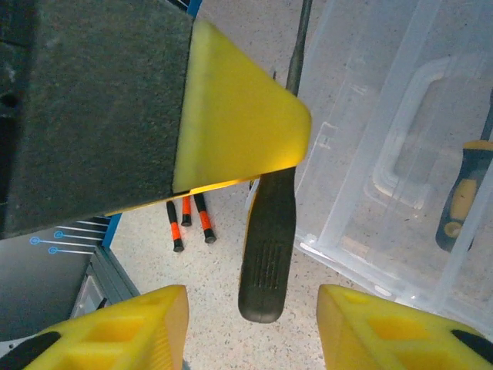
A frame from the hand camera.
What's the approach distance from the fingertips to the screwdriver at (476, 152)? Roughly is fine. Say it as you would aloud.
three inches
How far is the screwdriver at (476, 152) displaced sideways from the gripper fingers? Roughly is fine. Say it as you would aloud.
right by five inches
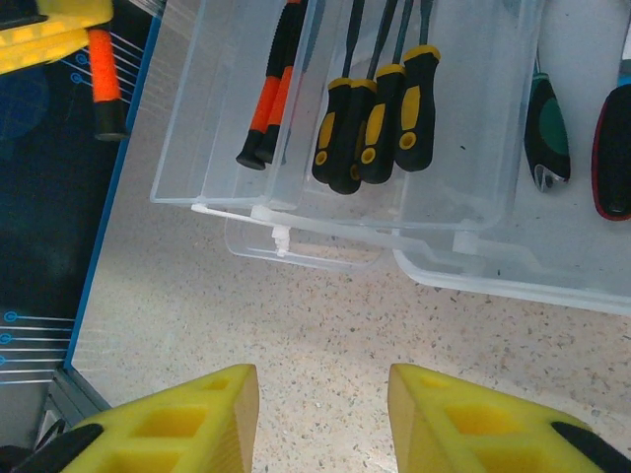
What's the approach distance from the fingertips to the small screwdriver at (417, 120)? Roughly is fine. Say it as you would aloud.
four inches
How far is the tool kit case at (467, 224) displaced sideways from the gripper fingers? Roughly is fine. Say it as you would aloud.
right by two inches
